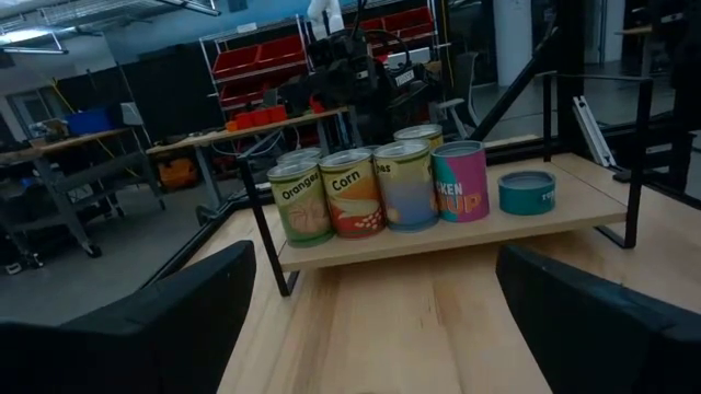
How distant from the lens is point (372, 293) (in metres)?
0.405

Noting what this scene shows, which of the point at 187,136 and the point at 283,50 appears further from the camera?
the point at 283,50

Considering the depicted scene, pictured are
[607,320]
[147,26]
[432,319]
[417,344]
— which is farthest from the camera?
[147,26]

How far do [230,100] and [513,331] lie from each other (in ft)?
13.450

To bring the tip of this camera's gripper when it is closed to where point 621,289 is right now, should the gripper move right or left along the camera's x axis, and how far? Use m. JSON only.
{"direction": "right", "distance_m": 0.048}

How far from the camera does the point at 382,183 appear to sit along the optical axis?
0.425 meters

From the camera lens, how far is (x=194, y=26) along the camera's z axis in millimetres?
4210

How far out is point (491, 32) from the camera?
14.431 ft

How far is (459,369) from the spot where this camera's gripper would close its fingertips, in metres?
0.226

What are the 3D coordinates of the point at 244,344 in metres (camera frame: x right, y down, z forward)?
(-0.113, 0.150, 0.368)

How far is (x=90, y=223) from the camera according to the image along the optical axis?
4.014m

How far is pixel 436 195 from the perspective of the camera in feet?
1.433

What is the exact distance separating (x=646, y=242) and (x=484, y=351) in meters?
0.249

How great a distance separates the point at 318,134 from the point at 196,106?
1.824 meters

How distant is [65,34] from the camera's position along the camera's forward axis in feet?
13.570

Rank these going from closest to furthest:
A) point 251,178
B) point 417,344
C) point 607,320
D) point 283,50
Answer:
point 607,320
point 417,344
point 251,178
point 283,50

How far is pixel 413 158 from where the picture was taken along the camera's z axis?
40.1 centimetres

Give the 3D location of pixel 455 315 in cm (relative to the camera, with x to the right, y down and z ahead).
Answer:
(10.0, 11.3, 34.6)

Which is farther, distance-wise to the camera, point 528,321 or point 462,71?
point 462,71

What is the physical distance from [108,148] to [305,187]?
3.923 m

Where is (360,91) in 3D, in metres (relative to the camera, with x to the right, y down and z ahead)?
(0.013, -0.170, 0.553)

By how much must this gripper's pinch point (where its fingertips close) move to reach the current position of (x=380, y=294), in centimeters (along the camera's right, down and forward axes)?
(2.1, 8.7, 29.0)

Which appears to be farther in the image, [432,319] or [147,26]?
[147,26]

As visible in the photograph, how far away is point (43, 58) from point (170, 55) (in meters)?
1.469

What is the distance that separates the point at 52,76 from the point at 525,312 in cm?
556.5

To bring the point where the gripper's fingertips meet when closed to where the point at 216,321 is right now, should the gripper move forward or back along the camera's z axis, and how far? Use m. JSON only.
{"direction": "back", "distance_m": 0.031}

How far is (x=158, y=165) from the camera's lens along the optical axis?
4.528m
